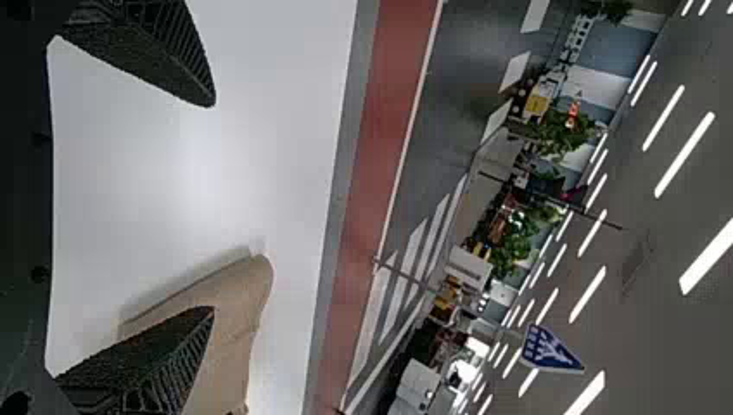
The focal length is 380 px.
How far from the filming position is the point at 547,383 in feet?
21.047

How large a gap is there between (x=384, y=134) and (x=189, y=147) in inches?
98.10

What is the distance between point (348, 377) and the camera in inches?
198.99

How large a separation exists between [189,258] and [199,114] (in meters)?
0.153

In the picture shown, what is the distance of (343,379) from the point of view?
4851 millimetres

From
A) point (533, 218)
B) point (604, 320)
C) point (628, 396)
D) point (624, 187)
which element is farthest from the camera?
point (533, 218)

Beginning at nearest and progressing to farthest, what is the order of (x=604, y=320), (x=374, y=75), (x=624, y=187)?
1. (x=374, y=75)
2. (x=604, y=320)
3. (x=624, y=187)

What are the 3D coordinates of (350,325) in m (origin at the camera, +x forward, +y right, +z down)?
(4.080, -0.181, 1.309)

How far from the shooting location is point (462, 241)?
9631 millimetres

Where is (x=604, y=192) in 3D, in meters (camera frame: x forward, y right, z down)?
(9.079, 5.802, -0.322)

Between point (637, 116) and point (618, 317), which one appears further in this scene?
point (637, 116)

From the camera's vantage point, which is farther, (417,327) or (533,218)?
(533,218)

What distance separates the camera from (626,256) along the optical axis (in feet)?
18.075

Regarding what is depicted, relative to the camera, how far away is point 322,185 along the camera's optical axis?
551 mm

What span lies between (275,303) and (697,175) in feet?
18.562

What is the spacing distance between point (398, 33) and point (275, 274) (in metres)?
2.159

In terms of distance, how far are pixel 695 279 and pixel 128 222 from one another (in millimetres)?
4497

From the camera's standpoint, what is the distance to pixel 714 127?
4593 millimetres

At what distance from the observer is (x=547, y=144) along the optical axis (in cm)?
824.4

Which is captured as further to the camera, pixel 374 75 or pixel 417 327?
pixel 417 327

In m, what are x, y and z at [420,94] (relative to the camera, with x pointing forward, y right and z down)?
(3.116, 0.451, -0.931)

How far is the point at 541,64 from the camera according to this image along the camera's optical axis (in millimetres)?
9732

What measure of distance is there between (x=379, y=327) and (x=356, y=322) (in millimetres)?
1299
